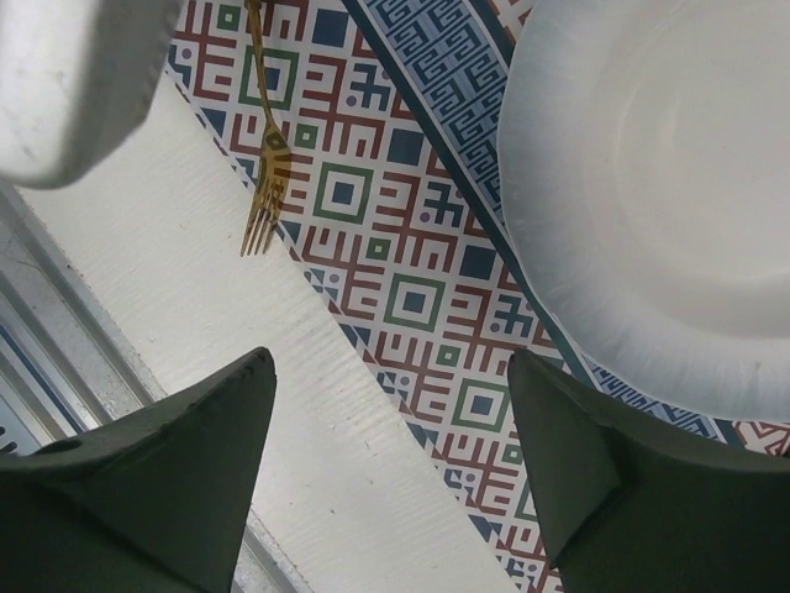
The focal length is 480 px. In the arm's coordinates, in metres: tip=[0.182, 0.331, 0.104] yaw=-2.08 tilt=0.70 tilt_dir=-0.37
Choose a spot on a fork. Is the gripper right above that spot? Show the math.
Fork: at (275, 153)
Spot straight below the gripper: (413, 304)
Error right in the picture ≈ -0.065 m
Error up in the picture ≈ 0.070 m
Picture right, in the arm's axes = (cos(yaw), sin(yaw)) = (cos(-2.08), sin(-2.08)) = (-0.487, -0.873)
Picture up, in the arm's axes = (-sin(yaw), cos(yaw)) = (0.873, -0.487)
Move = error right × picture right + error up × picture up = -0.065 × (-0.487, -0.873) + 0.070 × (0.873, -0.487) = (0.093, 0.023) m
Target = tip + move = (0.182, 0.331) + (0.093, 0.023) = (0.275, 0.354) m
Distance to move = √(0.093² + 0.023²) = 0.096 m
Lined up (within 0.02 m)? 0.096 ≥ 0.02, so no
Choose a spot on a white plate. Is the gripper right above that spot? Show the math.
White plate: at (646, 117)
Spot straight below the gripper: (413, 304)
Error right in the picture ≈ 0.094 m
Error up in the picture ≈ 0.081 m
Picture right, in the arm's axes = (cos(yaw), sin(yaw)) = (cos(-2.08), sin(-2.08)) = (-0.487, -0.873)
Picture up, in the arm's axes = (-sin(yaw), cos(yaw)) = (0.873, -0.487)
Move = error right × picture right + error up × picture up = 0.094 × (-0.487, -0.873) + 0.081 × (0.873, -0.487) = (0.025, -0.122) m
Target = tip + move = (0.182, 0.331) + (0.025, -0.122) = (0.207, 0.209) m
Distance to move = √(0.025² + (-0.122)²) = 0.125 m
Lined up (within 0.02 m)? 0.125 ≥ 0.02, so no
